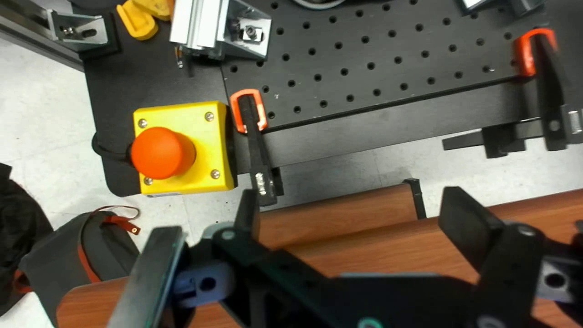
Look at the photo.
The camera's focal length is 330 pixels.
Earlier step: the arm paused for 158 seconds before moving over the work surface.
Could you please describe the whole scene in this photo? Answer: The camera looks down past a dark gripper at a black perforated work surface with clamps and orange-trimmed fittings on it. A box with a large round push button sits at the left end of the surface, and a brown wooden surface runs across the lower part of the view. Dark bags or fabric items lie on the pale floor at the left.
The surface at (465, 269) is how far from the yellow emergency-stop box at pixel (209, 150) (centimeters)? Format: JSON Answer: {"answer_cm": 23.1}
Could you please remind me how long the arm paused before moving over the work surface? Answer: 158 seconds
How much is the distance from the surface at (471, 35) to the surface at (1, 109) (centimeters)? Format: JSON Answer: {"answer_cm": 131.1}
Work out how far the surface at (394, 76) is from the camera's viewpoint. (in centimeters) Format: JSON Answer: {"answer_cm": 30.5}
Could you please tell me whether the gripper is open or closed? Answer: It is open.
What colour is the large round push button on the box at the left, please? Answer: The push button is orange-red.
